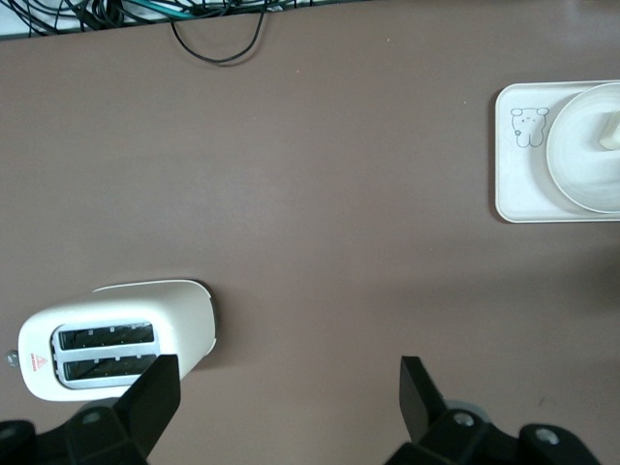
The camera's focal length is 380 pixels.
**Any idea how far the tray near 518,185 is from the plate near 581,165?**
About 4.1 inches apart.

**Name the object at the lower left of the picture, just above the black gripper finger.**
A white toaster

**ok so the spot at pixel 362,169 and the spot at pixel 73,302, which one is further away from the camera in this shot**
The spot at pixel 362,169 is farther.

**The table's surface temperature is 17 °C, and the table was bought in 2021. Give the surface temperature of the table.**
17 °C

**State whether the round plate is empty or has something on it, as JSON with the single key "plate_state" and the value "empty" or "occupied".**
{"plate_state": "occupied"}

**Where along the depth axis is the tray near 518,185, counting from the camera?**
The tray near 518,185 sits about 23.8 inches away.

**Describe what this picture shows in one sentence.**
A brownish-grey table seen from above holds a white toaster at the lower left and a white tray with a plate at the right, with cables along the top left and black gripper fingers at the bottom.

